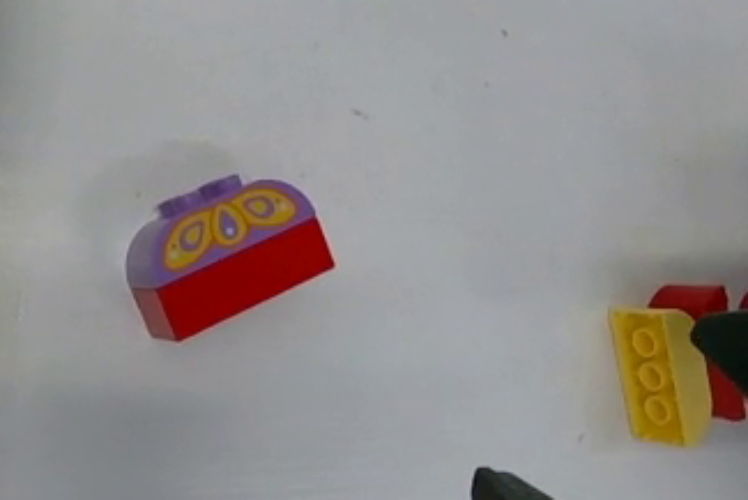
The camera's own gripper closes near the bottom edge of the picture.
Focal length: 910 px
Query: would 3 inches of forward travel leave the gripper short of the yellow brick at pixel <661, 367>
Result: yes
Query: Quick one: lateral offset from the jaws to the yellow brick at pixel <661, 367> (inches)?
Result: Best guess: 7.2 inches right.
